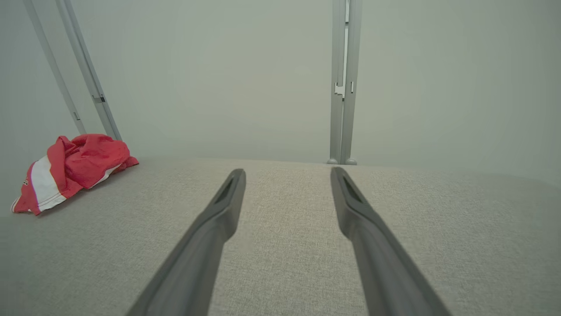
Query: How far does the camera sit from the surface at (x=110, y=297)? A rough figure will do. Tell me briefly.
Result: The surface at (x=110, y=297) lies at roughly 9 in from the camera.
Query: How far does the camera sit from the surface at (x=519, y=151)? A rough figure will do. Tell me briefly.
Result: The surface at (x=519, y=151) lies at roughly 24 in from the camera.
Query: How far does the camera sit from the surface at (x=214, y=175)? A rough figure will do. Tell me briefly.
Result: The surface at (x=214, y=175) lies at roughly 18 in from the camera.
